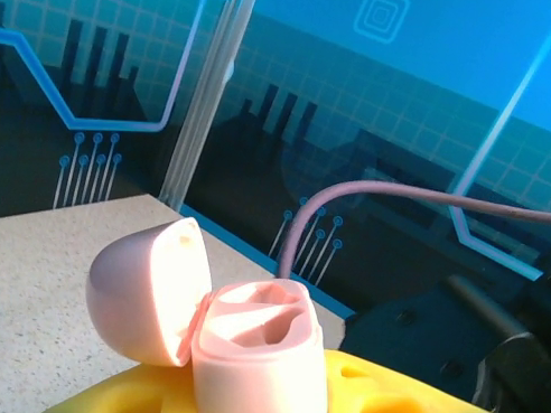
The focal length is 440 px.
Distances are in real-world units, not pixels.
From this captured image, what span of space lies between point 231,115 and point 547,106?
1.751 ft

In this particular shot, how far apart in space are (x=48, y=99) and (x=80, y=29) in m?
0.105

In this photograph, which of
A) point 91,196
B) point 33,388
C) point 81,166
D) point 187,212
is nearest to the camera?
point 33,388

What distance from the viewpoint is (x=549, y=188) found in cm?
65.2

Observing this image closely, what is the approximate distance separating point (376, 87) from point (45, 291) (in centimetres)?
58.7

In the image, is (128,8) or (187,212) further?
(187,212)

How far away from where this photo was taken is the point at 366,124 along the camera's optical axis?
757mm

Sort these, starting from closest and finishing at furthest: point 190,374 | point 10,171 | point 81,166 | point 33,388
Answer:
1. point 190,374
2. point 33,388
3. point 10,171
4. point 81,166

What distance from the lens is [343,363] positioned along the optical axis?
0.077 metres

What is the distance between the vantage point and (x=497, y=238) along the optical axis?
2.263ft

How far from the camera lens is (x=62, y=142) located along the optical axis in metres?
0.651

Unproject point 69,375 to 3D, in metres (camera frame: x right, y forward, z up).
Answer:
(-0.206, 0.425, -0.170)

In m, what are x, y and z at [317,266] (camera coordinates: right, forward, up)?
(0.079, 0.831, -0.115)

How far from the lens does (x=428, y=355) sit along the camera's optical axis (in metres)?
0.153

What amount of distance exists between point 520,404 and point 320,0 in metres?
0.738

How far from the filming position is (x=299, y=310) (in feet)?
0.239

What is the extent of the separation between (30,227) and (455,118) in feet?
2.188

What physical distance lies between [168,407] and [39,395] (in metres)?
0.413

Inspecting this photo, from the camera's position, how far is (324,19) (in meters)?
0.762

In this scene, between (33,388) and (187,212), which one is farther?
(187,212)

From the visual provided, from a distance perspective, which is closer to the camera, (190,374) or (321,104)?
(190,374)

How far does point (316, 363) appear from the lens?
6.1 centimetres

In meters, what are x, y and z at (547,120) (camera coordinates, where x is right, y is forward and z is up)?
(0.394, 0.642, 0.125)
